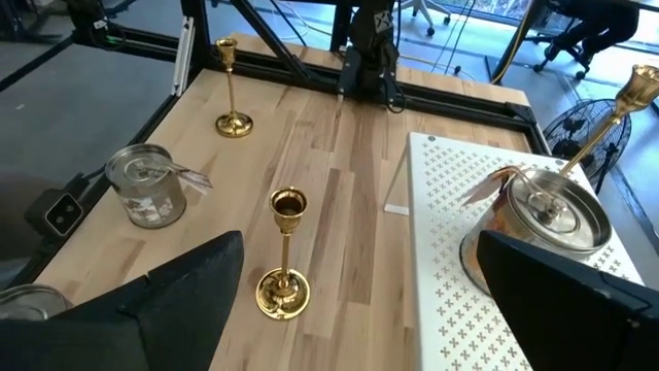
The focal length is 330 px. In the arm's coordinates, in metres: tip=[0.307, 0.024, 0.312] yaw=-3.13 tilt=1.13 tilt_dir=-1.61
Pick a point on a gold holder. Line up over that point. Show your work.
Gold holder: pixel (282, 289)
Where the gripper would land: below the image
Gap right in the image ≈ -0.042 m
Gap up in the image ≈ 0.133 m
Image right, in the arm's axes = (cos(yaw), sin(yaw)) = (cos(-3.13), sin(-3.13)) = (-1.000, -0.012)
Image up, in the arm's axes = (-sin(yaw), cos(yaw)) = (0.012, -1.000)
Move = gap right * image right + gap up * image up = -0.042 * (-1.000, -0.012) + 0.133 * (0.012, -1.000) = (0.044, -0.132) m
Target = tip + move = (0.307, 0.024) + (0.044, -0.132) = (0.351, -0.108) m
Distance to move = sqrt(0.044^2 + (-0.132)^2) = 0.139 m
Lined up before moving (within 0.02 m)? 0.139 >= 0.02, so no
